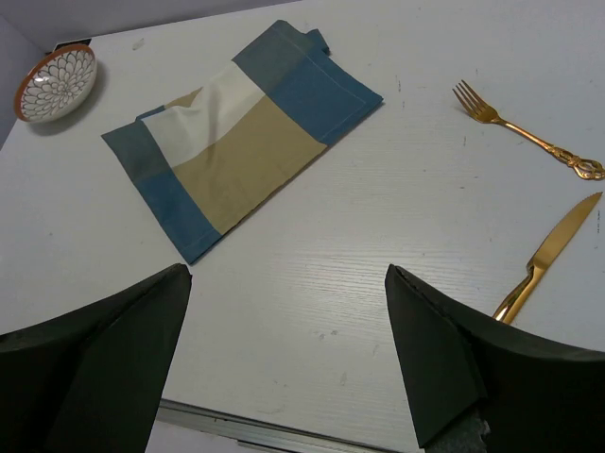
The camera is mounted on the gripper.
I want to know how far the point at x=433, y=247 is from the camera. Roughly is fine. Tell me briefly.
About 0.43 m.

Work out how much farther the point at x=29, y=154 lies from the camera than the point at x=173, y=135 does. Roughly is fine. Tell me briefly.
0.15 m more distance.

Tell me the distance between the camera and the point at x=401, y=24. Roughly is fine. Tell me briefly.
About 0.59 m from the camera.

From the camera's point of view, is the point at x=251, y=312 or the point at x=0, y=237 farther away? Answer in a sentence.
My answer is the point at x=0, y=237.

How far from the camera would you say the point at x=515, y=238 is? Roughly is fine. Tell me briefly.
Estimated at 0.41 m.

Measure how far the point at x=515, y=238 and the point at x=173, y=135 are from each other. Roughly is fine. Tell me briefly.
approx 0.51 m

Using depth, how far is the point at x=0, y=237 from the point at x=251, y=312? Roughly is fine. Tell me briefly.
Just about 0.54 m.

